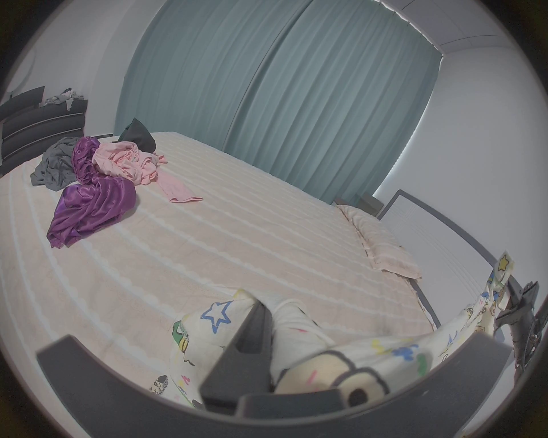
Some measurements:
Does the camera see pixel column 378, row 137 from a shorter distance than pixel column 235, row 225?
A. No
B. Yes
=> A. No
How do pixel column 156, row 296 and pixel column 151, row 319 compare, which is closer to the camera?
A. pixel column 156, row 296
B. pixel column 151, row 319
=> B. pixel column 151, row 319
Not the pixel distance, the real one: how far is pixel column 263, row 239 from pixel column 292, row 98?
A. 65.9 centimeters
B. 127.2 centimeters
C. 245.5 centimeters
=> B. 127.2 centimeters
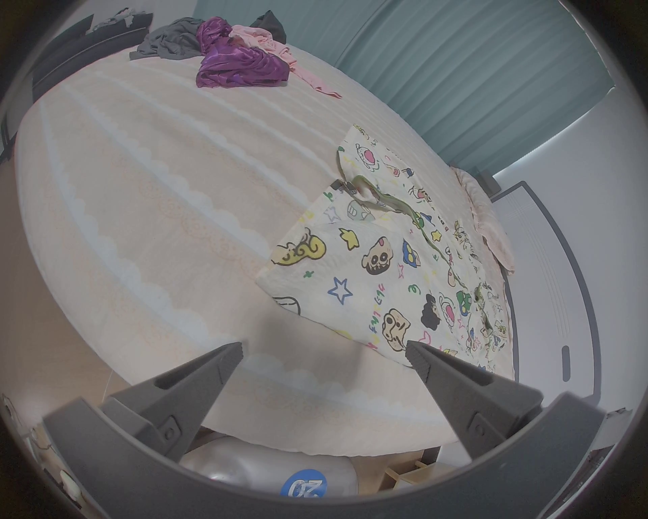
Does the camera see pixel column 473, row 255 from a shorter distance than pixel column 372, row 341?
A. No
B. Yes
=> A. No
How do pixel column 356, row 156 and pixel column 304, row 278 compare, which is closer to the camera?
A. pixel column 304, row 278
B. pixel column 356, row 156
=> A. pixel column 304, row 278
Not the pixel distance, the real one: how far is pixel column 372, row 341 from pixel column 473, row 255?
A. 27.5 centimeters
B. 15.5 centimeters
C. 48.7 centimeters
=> C. 48.7 centimeters
